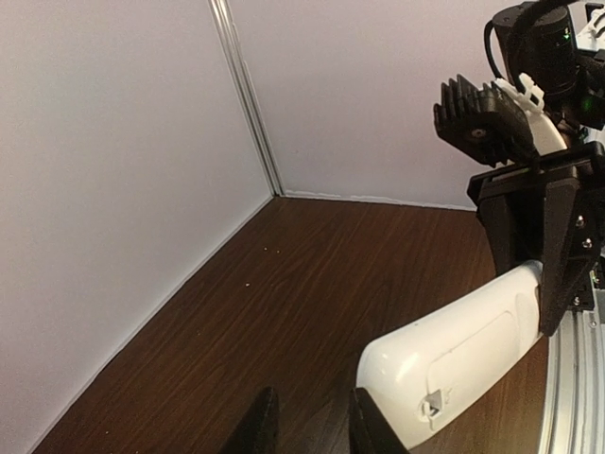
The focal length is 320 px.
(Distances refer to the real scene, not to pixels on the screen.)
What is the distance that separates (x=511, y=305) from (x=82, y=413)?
2.172ft

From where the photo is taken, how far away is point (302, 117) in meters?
0.780

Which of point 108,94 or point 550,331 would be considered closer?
point 550,331

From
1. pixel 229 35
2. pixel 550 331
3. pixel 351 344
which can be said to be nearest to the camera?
pixel 550 331

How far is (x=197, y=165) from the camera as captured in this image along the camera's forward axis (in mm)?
717

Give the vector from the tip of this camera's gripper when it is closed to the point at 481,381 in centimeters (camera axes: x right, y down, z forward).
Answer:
(6.4, 0.2, 0.7)

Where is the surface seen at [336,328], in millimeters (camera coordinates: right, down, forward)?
(39, 143, 482)

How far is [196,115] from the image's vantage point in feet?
2.281

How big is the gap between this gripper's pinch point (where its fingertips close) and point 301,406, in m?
0.339

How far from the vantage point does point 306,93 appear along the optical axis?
2.401 feet

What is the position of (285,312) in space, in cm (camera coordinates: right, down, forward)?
(-4.3, 13.0, 53.4)

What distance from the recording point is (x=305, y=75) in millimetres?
703

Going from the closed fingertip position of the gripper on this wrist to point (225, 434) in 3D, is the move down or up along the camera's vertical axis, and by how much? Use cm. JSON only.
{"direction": "down", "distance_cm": 21.7}

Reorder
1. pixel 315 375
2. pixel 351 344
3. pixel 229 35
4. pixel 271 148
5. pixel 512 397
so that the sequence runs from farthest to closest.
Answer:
pixel 271 148
pixel 229 35
pixel 351 344
pixel 315 375
pixel 512 397

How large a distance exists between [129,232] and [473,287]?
65.8cm

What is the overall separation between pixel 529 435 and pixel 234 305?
522mm

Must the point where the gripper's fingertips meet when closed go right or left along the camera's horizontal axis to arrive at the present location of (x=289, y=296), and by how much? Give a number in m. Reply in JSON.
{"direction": "left", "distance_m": 0.039}

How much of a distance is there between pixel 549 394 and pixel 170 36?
965 millimetres

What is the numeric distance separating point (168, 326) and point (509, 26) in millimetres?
668

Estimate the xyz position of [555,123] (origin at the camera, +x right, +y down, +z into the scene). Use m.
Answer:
(0.173, -0.080, 0.170)

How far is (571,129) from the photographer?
165mm

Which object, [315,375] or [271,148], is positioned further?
[271,148]

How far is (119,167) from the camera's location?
554mm

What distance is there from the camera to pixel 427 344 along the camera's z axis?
3.73 inches

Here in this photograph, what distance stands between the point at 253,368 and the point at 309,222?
39.0 centimetres

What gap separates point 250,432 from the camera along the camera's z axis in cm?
6.6

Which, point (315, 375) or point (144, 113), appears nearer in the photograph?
point (315, 375)
